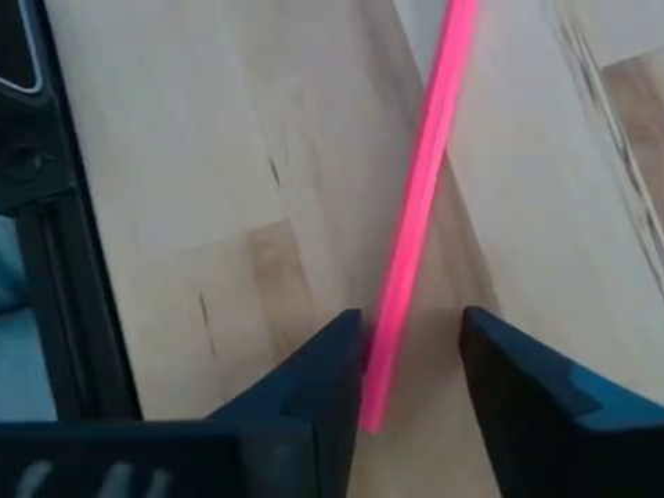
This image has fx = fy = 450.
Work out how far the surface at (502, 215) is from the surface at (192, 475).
8.2 cm
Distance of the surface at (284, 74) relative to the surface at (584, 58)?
7.0 cm
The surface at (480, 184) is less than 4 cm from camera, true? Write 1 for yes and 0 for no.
0
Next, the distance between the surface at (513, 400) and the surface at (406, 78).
7.5 cm
